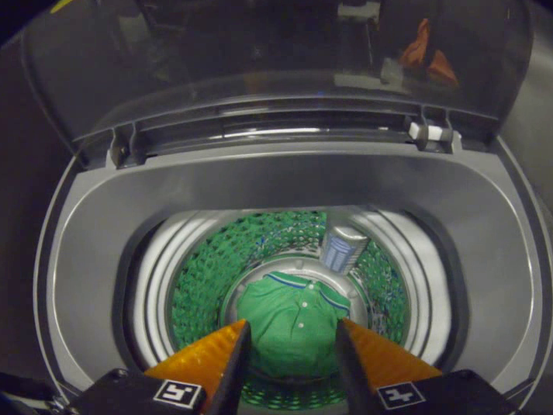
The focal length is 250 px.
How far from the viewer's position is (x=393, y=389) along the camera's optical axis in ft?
0.19

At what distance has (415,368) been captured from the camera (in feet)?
0.24

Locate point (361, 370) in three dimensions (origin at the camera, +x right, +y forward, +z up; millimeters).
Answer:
(35, 81, -81)

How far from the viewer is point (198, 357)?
97mm

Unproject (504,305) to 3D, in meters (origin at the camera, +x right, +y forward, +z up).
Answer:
(0.144, 0.095, -0.068)

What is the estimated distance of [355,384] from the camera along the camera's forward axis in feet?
0.24

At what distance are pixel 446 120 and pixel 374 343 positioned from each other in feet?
0.55

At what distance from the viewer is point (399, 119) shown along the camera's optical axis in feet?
0.49

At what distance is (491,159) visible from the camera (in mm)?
121

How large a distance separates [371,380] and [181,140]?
204mm

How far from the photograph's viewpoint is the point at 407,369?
0.07 m

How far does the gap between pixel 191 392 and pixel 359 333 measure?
0.334 feet

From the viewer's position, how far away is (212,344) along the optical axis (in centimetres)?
11.4

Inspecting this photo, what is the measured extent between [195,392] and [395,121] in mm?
203

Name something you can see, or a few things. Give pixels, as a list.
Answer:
- drum [200, 285]
- green polo shirt [293, 324]
- washing machine [107, 254]
- lid [278, 37]
